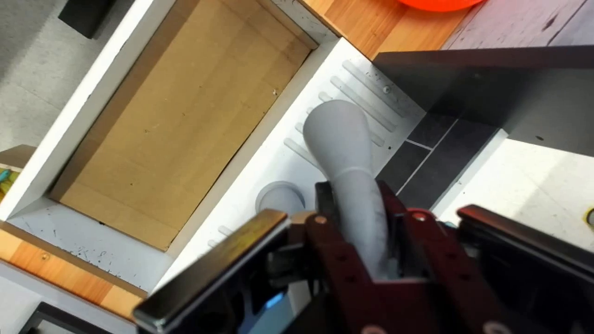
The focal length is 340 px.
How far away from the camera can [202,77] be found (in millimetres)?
385

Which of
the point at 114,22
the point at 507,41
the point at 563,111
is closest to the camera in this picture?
the point at 563,111

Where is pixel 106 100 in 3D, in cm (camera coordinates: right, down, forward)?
(-20.2, -7.1, 36.2)

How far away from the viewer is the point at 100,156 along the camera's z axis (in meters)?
0.386

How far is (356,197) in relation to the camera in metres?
0.150

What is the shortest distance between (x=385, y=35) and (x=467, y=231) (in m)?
0.241

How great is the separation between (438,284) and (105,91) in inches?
13.80

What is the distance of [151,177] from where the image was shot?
0.406 metres

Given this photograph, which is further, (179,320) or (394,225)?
(394,225)

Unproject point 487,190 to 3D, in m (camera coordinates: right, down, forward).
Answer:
(0.541, 0.064, 0.962)

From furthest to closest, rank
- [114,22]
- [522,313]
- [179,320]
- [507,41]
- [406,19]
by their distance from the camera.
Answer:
[114,22] → [406,19] → [507,41] → [522,313] → [179,320]

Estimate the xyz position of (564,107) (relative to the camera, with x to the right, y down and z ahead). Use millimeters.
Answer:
(132, -30, 168)

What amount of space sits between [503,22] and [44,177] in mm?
438

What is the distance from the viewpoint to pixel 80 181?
1.271 feet

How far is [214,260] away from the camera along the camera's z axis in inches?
3.95

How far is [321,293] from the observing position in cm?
8.9

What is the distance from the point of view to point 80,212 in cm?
39.7

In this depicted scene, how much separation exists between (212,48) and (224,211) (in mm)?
183

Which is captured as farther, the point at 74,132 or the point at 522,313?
the point at 74,132

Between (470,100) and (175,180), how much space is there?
32.7cm

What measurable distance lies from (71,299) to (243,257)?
1.021ft

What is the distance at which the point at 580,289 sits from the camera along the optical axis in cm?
9.2

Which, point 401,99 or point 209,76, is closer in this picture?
point 401,99
